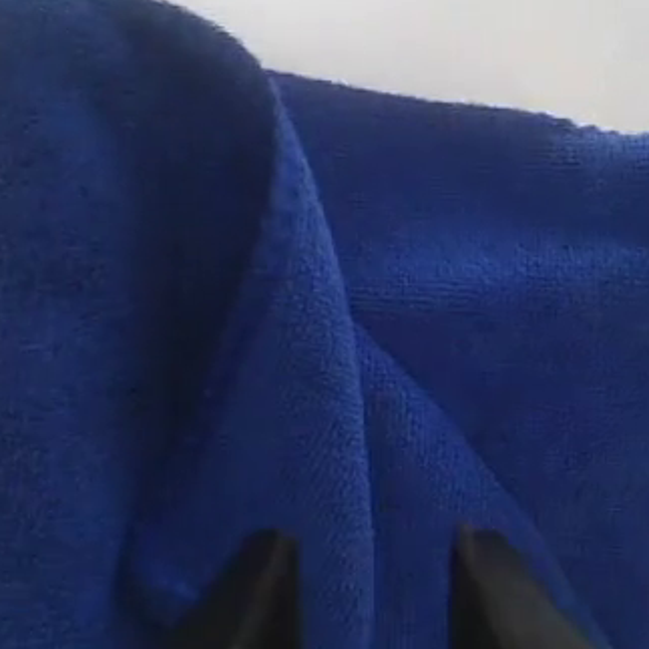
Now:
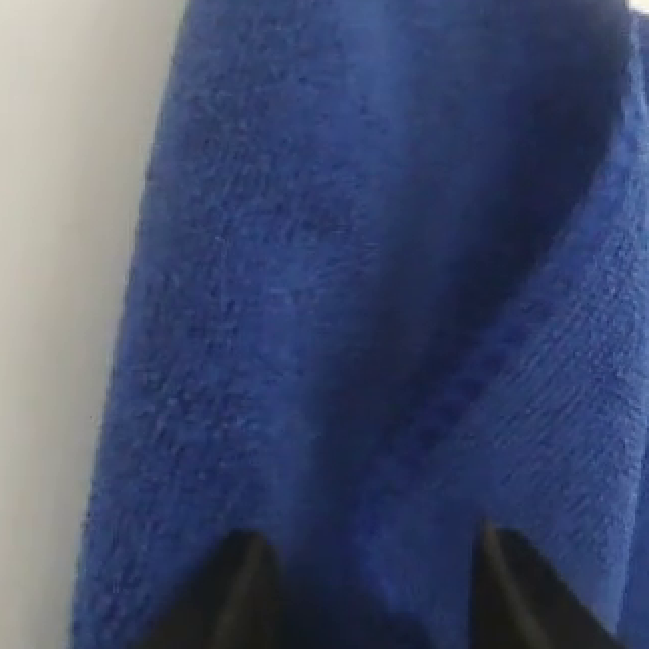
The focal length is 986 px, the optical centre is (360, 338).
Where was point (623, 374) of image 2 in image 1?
[326, 368]
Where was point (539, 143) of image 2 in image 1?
[237, 200]
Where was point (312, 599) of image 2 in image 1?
[113, 596]
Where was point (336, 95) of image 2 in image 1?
[55, 198]
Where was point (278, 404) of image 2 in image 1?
[50, 448]
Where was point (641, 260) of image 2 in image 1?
[329, 276]
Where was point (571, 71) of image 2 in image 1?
[250, 139]
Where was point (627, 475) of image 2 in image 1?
[351, 446]
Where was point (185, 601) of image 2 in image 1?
on the gripper
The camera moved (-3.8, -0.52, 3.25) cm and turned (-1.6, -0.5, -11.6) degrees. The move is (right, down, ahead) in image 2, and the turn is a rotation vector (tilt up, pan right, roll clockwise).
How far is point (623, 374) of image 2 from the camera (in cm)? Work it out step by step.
Same point in image 1: (326, 368)
Lens distortion: small
Without the rotation = (326, 368) rotated by (1.6, 0.5, 11.6) degrees = (332, 334)
Parallax in x = 332 - 623 = -291 px
Pixels from centre = 332 - 360 = -28 px
Depth = (focal length × move right - pixels from centre × move ahead) / parallax = (986 × (-3.8) - (-28) × 3.25) / (-291) = (-3746.8 - (-91)) / (-291) = -3655.8 / (-291) = 12.6 cm
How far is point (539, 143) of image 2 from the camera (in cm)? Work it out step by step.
Same point in image 1: (237, 200)
Lens distortion: small
Without the rotation = (237, 200) rotated by (1.6, 0.5, 11.6) degrees = (278, 151)
Parallax in x = 278 - 539 = -261 px
Pixels from centre = 278 - 360 = -82 px
Depth = (focal length × move right - pixels from centre × move ahead) / parallax = (986 × (-3.8) - (-82) × 3.25) / (-261) = (-3746.8 - (-266.5)) / (-261) = -3480.3 / (-261) = 13.3 cm
